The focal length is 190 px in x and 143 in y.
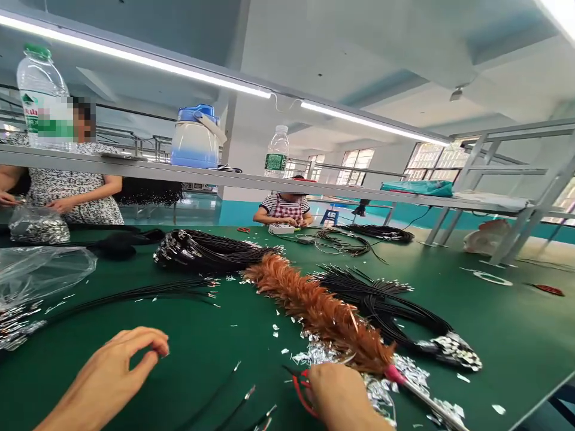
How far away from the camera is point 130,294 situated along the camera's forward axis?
18.38 inches

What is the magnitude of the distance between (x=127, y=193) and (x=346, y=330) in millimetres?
2068

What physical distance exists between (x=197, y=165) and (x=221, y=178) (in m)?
0.092

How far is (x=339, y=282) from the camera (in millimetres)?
717

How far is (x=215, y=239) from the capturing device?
0.824 metres

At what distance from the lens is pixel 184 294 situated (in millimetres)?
503

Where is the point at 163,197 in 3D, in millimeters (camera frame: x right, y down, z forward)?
(-1232, -241, 1703)

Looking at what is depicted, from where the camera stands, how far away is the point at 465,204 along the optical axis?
3.088ft

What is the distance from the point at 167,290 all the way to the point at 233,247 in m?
0.367

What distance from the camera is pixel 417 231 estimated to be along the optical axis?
195.0 centimetres

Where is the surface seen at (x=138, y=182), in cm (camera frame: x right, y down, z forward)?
(-128.5, -38.2, 144.7)

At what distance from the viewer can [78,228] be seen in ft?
3.983

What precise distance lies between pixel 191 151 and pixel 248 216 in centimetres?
212.6

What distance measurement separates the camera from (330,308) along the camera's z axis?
48.5cm

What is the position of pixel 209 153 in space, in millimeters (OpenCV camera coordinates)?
(-202, -211, 456)

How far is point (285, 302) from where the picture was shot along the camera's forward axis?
520 millimetres
